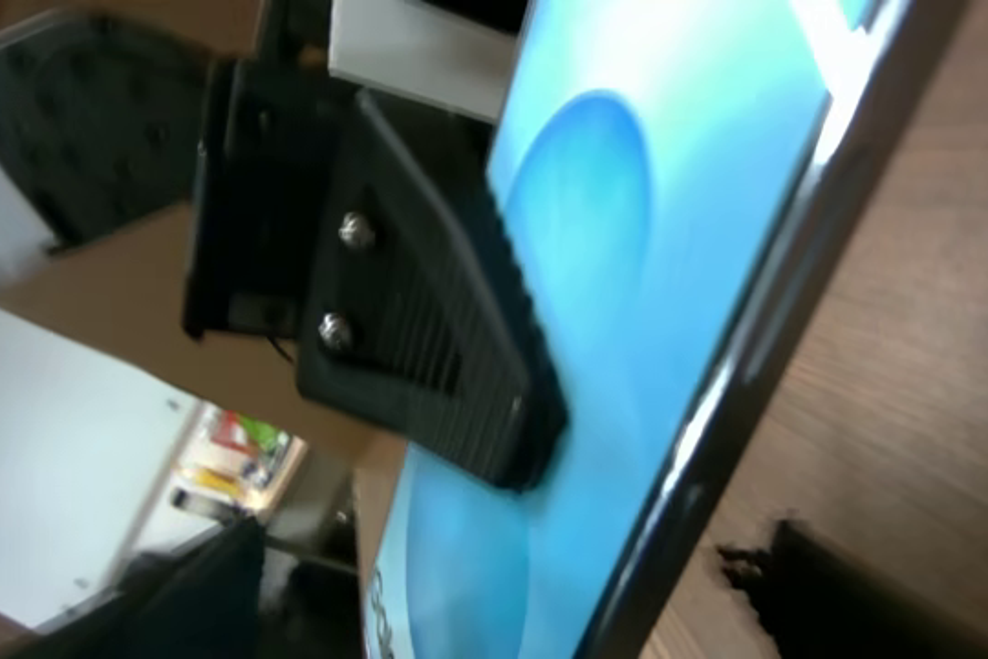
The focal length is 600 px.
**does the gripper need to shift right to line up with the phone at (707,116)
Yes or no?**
yes

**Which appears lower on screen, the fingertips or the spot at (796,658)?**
the spot at (796,658)

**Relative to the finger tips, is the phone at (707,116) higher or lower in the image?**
higher

